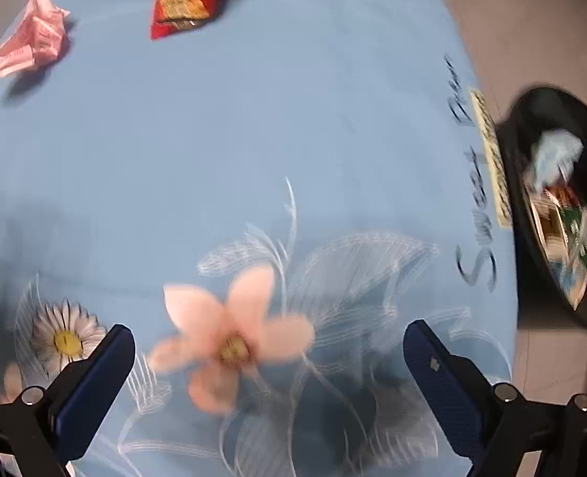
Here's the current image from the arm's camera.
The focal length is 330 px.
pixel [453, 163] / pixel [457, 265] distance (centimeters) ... 7
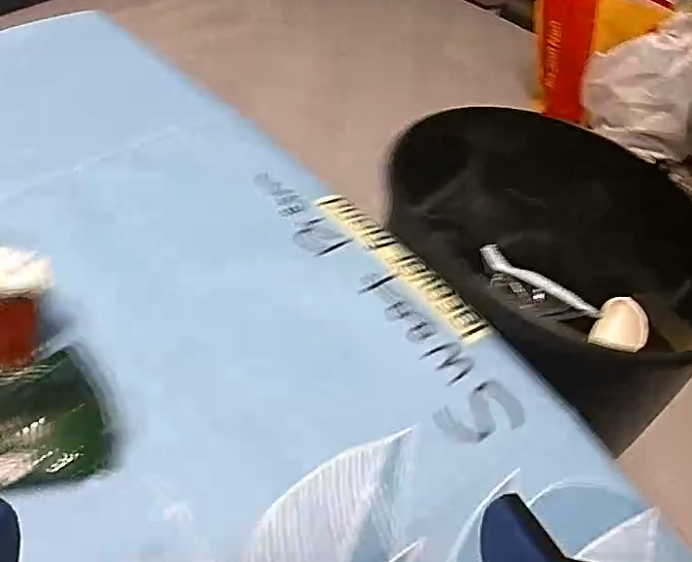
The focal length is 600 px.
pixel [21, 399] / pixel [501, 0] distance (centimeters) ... 208
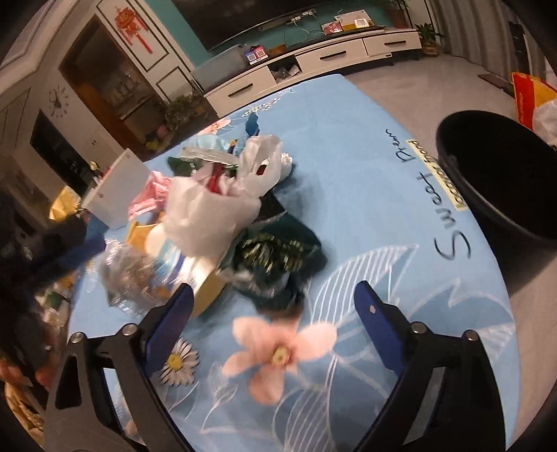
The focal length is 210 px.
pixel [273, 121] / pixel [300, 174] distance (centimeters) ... 19
